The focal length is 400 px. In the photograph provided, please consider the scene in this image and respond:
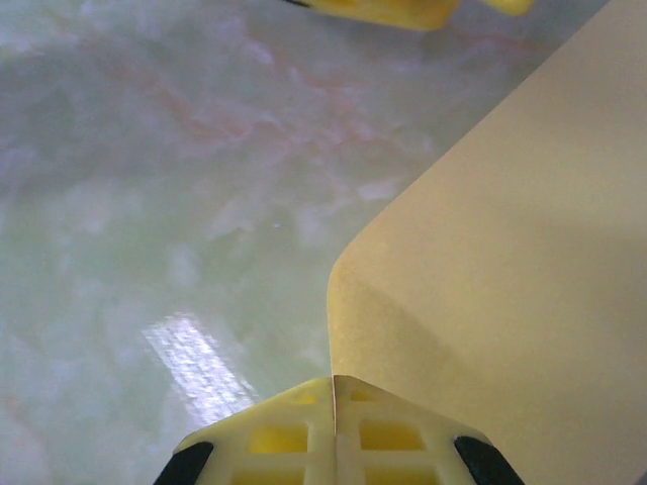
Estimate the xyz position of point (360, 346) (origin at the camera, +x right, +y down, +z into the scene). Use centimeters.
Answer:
(1.1, 3.3, 12.7)

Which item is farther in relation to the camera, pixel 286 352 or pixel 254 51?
pixel 254 51

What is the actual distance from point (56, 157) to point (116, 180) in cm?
3.7

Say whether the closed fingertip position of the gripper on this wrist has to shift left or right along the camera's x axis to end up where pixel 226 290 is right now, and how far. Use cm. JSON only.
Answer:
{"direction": "left", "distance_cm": 3.8}

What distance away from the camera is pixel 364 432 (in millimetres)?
71

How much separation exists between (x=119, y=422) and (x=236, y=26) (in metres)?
0.17

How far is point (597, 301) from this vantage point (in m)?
0.11

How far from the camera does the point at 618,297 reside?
11.2 cm

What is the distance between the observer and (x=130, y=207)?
0.535ft

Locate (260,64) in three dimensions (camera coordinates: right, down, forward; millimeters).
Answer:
(-28, -77, 169)

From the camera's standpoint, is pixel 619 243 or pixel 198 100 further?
pixel 198 100

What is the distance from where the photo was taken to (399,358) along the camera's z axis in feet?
0.40

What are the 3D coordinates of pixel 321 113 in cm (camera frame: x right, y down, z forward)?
(-0.2, -5.2, 15.6)

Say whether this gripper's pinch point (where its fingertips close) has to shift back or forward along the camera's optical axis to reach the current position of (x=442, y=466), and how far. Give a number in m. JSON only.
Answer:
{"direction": "back", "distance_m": 0.036}

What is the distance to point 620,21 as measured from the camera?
0.14 metres

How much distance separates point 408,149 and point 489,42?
0.175ft

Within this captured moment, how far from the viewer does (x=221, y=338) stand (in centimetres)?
14.1

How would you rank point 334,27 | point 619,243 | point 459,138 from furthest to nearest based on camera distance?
1. point 334,27
2. point 459,138
3. point 619,243

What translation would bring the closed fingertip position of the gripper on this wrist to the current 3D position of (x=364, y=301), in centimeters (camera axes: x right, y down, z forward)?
(1.1, -1.7, 3.7)

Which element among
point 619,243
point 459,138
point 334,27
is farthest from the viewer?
point 334,27

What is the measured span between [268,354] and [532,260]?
0.298ft

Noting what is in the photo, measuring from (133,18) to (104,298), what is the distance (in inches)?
5.43

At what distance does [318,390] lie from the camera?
0.08 metres

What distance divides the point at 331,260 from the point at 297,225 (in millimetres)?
18

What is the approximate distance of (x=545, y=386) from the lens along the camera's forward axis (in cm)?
11.1

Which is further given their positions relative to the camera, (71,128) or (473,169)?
(71,128)

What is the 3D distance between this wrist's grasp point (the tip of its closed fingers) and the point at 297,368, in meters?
0.04
